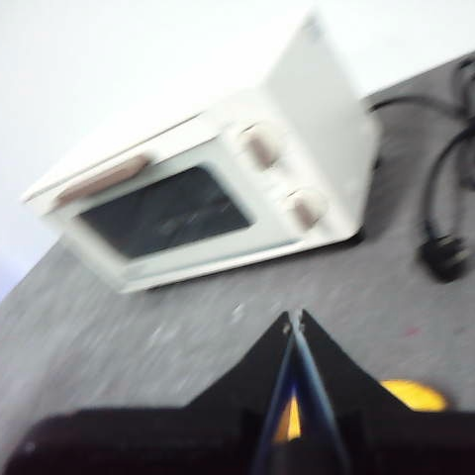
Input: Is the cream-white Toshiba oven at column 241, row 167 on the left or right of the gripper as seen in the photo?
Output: Left
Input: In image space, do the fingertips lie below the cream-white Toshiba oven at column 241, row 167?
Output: Yes
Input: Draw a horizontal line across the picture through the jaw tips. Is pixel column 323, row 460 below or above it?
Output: Below
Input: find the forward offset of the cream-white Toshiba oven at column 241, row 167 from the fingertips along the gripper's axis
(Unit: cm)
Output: 29.5 cm
